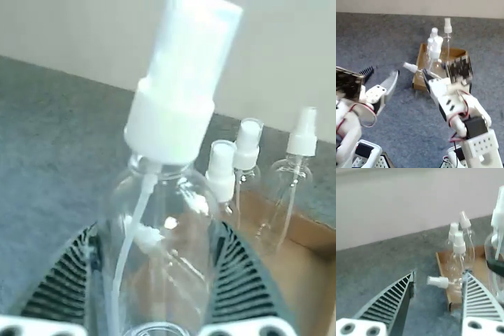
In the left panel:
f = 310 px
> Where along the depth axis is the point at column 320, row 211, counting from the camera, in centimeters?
35.9
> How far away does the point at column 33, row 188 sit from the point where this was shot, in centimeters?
37.7
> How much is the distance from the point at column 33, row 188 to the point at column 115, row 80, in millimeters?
244
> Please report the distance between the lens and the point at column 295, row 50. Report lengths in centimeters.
39.2
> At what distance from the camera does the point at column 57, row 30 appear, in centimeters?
51.9
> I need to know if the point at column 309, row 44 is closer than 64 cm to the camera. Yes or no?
yes
